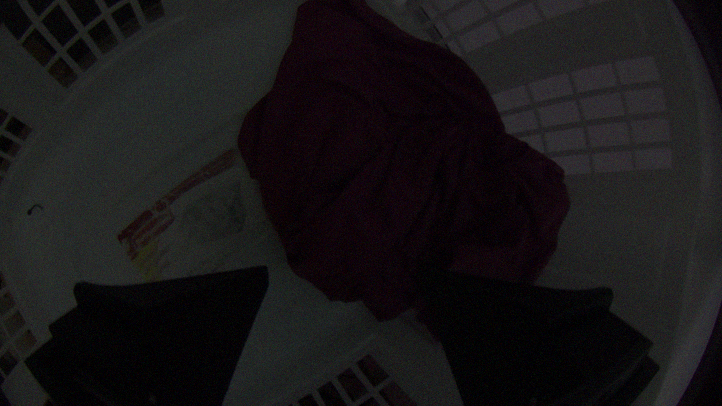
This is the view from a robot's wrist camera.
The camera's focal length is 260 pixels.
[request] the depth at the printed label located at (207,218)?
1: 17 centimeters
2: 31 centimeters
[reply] 1
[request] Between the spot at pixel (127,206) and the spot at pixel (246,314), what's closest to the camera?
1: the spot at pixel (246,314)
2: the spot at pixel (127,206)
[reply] 1
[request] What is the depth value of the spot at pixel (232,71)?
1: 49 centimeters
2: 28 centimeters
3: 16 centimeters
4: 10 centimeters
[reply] 3
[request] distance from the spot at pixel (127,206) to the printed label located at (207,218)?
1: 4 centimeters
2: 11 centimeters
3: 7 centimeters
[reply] 3
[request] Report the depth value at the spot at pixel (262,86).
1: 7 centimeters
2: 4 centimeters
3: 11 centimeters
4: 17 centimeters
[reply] 4
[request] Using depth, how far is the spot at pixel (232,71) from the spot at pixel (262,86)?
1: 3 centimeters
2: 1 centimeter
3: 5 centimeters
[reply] 1
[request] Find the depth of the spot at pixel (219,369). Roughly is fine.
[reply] 6 centimeters
